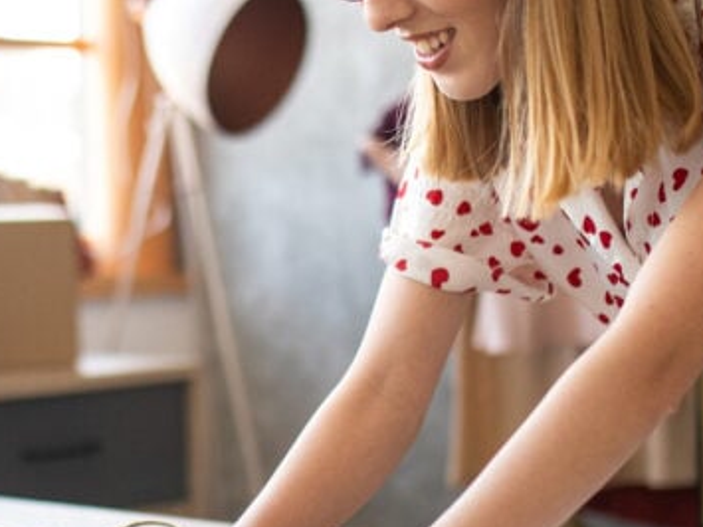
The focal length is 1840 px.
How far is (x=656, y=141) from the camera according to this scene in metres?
1.24

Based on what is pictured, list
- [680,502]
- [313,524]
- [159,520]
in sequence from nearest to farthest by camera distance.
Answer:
[313,524] < [159,520] < [680,502]

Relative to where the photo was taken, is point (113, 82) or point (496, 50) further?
point (113, 82)

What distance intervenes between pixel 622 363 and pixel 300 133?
3.34 m

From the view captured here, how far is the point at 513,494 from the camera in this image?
3.68 ft

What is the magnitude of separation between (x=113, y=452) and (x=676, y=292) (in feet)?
6.98

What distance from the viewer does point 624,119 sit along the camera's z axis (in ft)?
4.06

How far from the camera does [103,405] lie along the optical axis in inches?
124

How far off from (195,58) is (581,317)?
0.90 m

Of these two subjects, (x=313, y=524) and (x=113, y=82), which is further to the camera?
(x=113, y=82)

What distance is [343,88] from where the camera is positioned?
435cm

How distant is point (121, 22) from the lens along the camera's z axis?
4.55 m

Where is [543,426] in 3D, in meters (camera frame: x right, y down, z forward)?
(0.11, 0.10, 1.14)

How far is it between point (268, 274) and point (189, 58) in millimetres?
1057

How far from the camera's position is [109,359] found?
3.41 meters

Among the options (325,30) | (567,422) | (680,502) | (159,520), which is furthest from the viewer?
(325,30)

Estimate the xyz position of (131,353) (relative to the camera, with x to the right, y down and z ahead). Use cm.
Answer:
(-53, 22, 444)

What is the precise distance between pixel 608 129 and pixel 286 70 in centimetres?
261

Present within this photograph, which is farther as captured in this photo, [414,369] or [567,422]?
[414,369]

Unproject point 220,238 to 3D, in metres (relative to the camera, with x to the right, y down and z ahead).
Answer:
(-0.33, -0.06, 4.68)

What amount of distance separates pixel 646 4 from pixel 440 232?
0.27m

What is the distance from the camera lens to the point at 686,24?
50.2 inches

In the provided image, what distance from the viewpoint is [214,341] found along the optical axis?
464 centimetres
